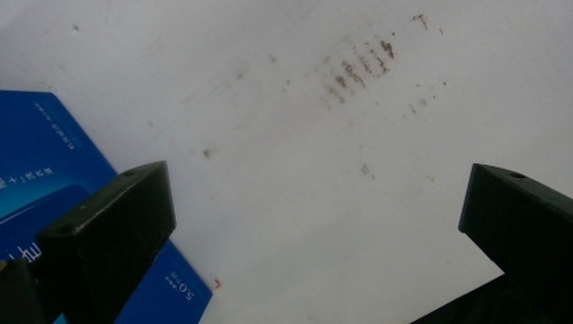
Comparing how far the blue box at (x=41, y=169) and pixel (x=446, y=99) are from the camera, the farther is pixel (x=446, y=99).
